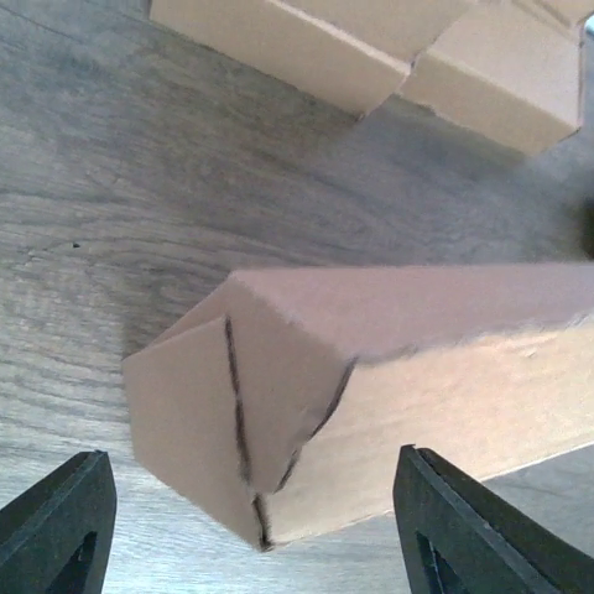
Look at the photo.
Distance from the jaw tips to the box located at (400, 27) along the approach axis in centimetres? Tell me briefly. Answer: 28.5 centimeters ahead.
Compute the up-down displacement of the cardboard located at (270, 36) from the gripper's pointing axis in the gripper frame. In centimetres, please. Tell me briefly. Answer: That's 9.8 centimeters up, gripper frame.
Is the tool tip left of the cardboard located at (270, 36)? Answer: Yes
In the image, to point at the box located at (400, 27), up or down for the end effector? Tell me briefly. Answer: Up from the camera's view.
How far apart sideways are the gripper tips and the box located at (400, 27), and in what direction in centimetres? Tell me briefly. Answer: 9.5 centimeters to the right or so.
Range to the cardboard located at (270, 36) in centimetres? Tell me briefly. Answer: It's about 33.4 centimeters away.
